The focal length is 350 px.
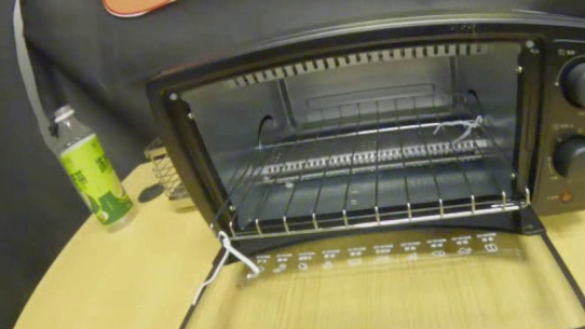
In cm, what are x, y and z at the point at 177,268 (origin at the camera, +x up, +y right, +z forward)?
(-11.1, -12.2, 33.4)

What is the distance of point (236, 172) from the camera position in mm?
314

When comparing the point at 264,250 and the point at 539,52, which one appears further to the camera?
the point at 264,250

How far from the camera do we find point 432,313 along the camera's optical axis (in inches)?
7.70

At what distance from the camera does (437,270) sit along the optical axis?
9.05 inches

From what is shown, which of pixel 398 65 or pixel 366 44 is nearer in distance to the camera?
pixel 366 44

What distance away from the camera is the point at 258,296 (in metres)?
0.263

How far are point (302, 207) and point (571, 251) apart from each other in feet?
0.730

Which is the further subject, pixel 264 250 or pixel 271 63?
pixel 264 250

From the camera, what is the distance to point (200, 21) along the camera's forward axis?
1.916ft

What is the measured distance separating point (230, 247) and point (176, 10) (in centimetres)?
54.7

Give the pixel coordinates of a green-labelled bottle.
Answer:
(91, 172)

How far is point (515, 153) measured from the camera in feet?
0.699

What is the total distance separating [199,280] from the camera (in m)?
0.304

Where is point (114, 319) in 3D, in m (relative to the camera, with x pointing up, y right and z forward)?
(-0.157, -0.191, 0.290)

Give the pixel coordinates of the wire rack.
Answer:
[375,196]

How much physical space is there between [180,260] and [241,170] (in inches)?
5.00

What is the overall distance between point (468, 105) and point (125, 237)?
0.460 m

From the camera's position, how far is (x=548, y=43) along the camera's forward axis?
0.527ft

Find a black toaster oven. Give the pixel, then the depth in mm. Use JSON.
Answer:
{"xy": [391, 121], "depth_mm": 396}
